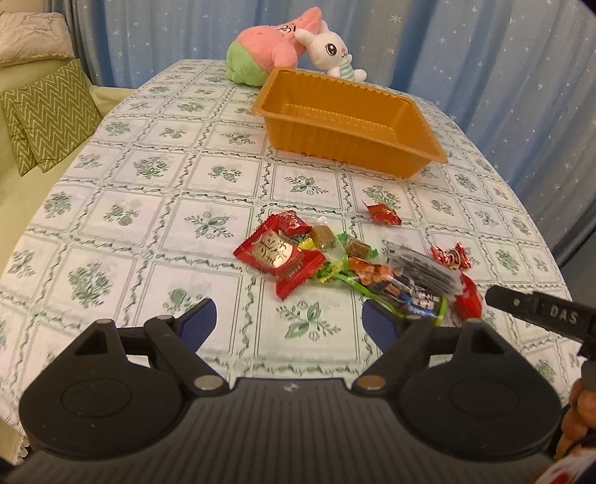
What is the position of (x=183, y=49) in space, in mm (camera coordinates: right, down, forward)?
(-399, -692, 809)

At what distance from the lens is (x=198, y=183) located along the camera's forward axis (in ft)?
1.00

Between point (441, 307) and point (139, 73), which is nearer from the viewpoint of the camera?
point (441, 307)

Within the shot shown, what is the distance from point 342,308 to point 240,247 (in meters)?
0.10

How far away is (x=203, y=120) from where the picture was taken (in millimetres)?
398

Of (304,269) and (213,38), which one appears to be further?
(213,38)

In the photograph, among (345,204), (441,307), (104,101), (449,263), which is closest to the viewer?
(441,307)

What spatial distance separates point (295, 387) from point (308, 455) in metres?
0.02

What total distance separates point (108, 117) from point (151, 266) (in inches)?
13.29

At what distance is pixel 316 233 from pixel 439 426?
0.23 metres

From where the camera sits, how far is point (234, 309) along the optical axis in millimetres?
216

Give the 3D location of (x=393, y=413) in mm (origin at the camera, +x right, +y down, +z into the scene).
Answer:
(22, 39, 49)

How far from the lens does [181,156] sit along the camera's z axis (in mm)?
336

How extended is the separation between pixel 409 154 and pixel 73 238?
0.41 meters

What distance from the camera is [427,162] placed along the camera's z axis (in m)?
0.34

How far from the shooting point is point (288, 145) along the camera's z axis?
360 mm

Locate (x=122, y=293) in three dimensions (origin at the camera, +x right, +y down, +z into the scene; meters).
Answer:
(-0.144, 0.050, 0.203)

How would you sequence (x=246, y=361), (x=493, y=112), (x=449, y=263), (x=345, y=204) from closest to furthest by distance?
1. (x=246, y=361)
2. (x=449, y=263)
3. (x=345, y=204)
4. (x=493, y=112)

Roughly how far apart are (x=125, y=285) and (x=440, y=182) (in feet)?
1.48

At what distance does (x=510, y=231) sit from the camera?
356 millimetres

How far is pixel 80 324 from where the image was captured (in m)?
0.17

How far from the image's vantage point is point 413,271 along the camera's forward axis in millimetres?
243
